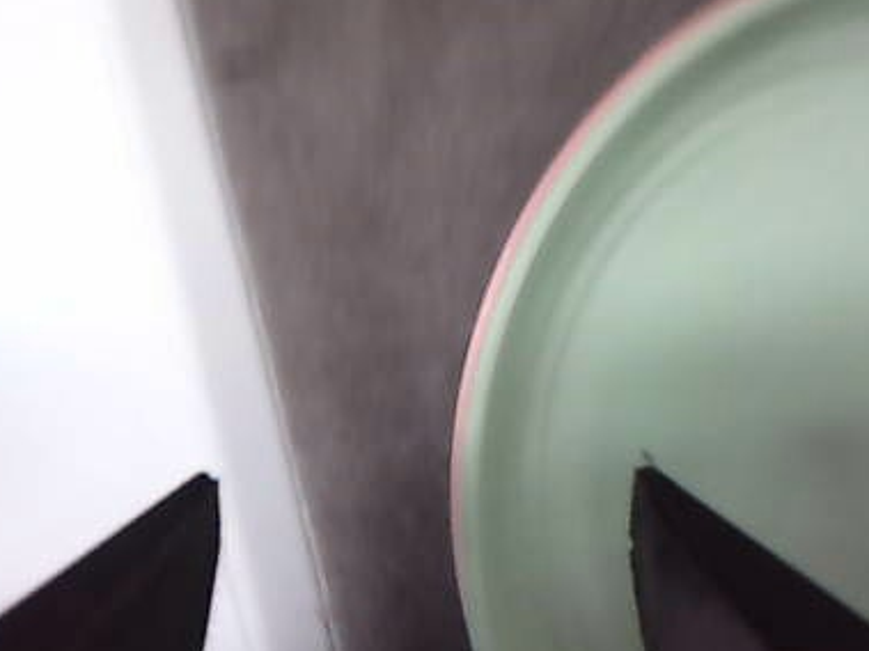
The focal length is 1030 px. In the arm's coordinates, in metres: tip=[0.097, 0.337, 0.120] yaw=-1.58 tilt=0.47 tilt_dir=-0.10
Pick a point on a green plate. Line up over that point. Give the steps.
Green plate: at (821, 271)
Going straight down, the gripper lands at: (402, 441)
Offset right in the picture ≈ 0.089 m
Offset up in the picture ≈ 0.038 m
Picture right, in the arm's axes = (cos(yaw), sin(yaw)) = (cos(-1.58), sin(-1.58)) = (-0.009, -1.000)
Picture up, in the arm's axes = (-sin(yaw), cos(yaw)) = (1.000, -0.009)
Move = offset right × picture right + offset up × picture up = 0.089 × (-0.009, -1.000) + 0.038 × (1.000, -0.009) = (0.037, -0.089) m
Target = tip + move = (0.097, 0.337) + (0.037, -0.089) = (0.134, 0.248) m
Distance to move = √(0.037² + (-0.089)²) = 0.096 m
Already lined up (within 0.02 m)? 0.096 ≥ 0.02, so no
